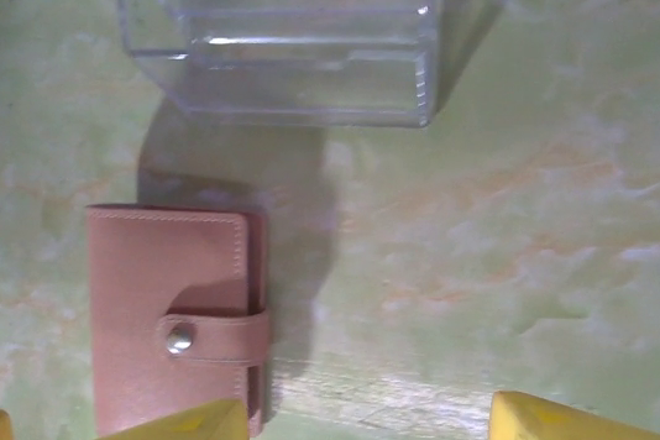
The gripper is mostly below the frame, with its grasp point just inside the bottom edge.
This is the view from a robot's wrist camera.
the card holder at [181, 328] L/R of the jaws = left
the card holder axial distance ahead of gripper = 3.6 inches
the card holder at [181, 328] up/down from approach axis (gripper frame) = down 1.8 inches
